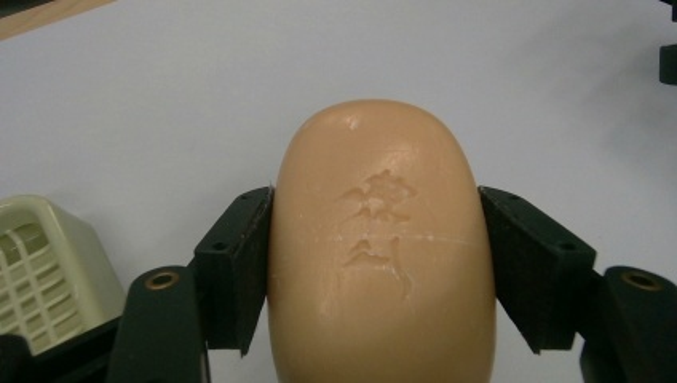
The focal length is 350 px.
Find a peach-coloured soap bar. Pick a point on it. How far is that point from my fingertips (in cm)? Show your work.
Where the fingertips would meet: pixel (368, 214), depth ≈ 11.4 cm
Peach-coloured soap bar: pixel (382, 278), depth ≈ 7.2 cm
Forward = object depth − fingertip depth = 7.2 − 11.4 = -4.2 cm
Right of the fingertips ≈ 0.0 cm
Down from the fingertips ≈ 1.1 cm
Straight-line distance = √(forward² + right² + down²) = √((-4.2)² + 0.0² + 1.1²) = 4.3 cm
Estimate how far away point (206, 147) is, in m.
0.226
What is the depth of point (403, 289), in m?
0.071
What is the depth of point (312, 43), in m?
0.284
